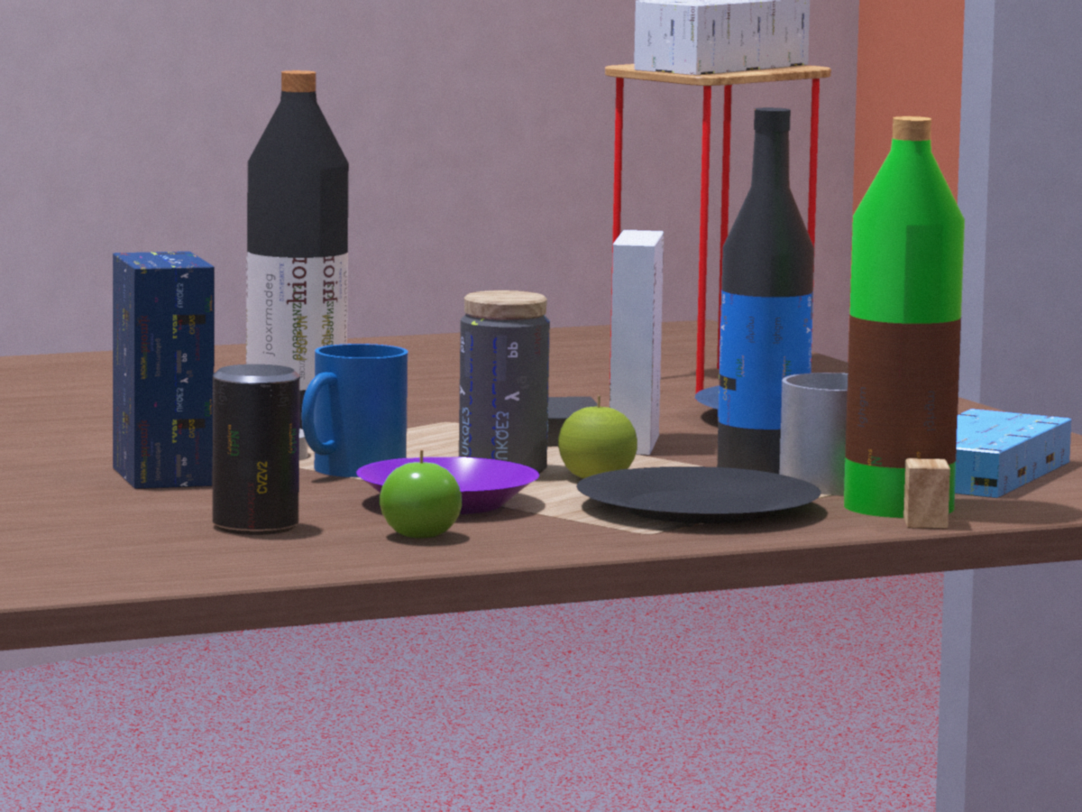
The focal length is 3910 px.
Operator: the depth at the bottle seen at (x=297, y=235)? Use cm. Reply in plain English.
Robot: Maybe 336 cm.
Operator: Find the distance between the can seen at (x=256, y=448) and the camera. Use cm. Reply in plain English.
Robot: The can seen at (x=256, y=448) sits about 295 cm away.
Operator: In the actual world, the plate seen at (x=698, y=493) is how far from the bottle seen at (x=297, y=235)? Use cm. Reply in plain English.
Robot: About 46 cm, straight-line.
